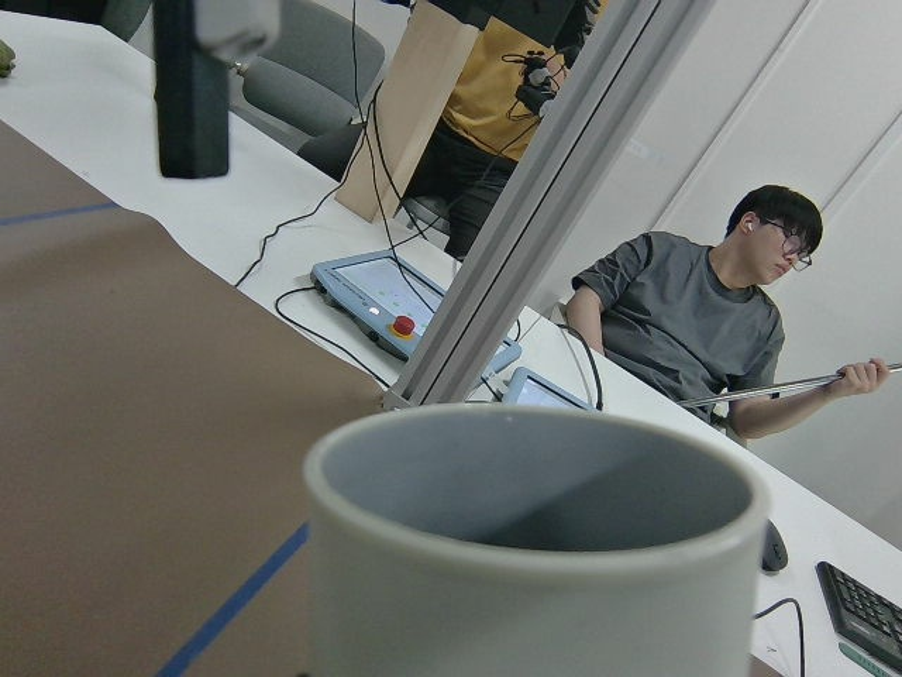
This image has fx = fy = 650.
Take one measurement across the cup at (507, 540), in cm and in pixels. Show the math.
True size ~ 7.7 cm
Edge pixels: (310, 540), (761, 540)
Apparent size = 761 - 310 = 451 px
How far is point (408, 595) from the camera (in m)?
0.094
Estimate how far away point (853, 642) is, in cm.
86.7
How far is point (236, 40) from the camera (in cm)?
10.0
